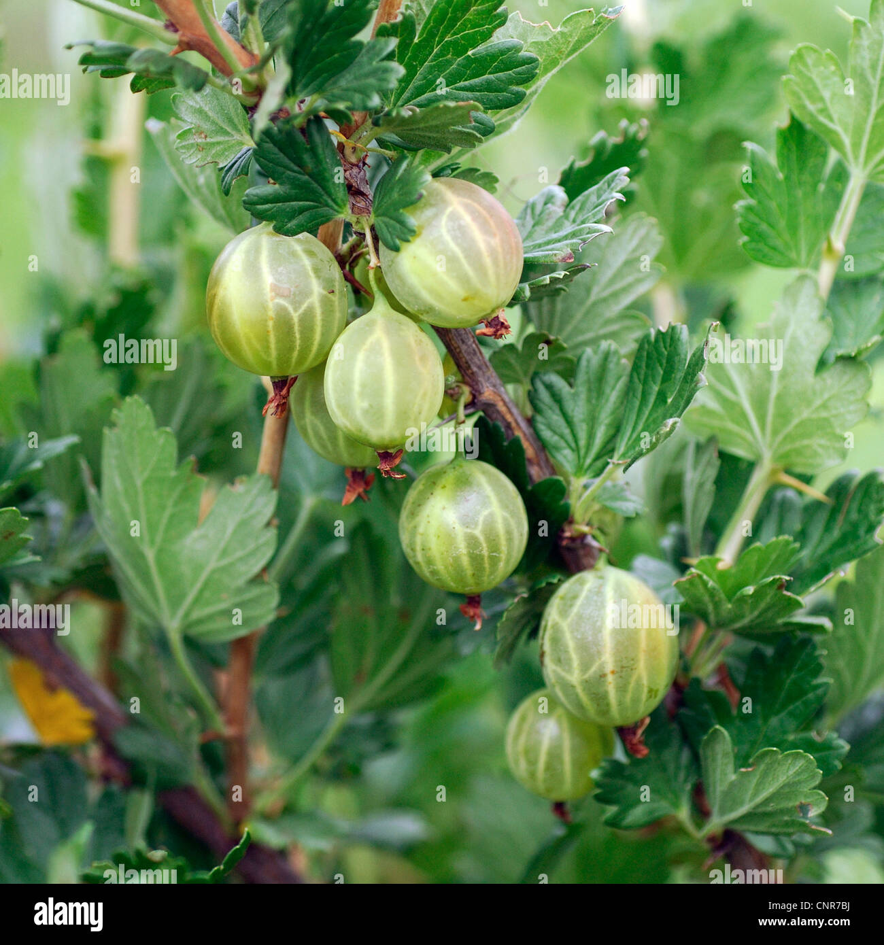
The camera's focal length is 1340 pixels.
Edge to edge, the ripening gooseberry at (276, 302) spans 2.0 centimeters.
Of the gooseberry cluster at (457, 495) and the green leaf at (176, 536), the more distant from the viewpoint is the green leaf.
The length of the green leaf at (176, 536) is about 4.4 centimeters.
Seen from the camera, the striped gooseberry at (384, 380) lies at a depth of 18.3 centimeters.
The striped gooseberry at (384, 380) is approximately 1.6 centimeters in width.
To fit around the green leaf at (176, 536), the fingers should spread 3.1 centimeters.
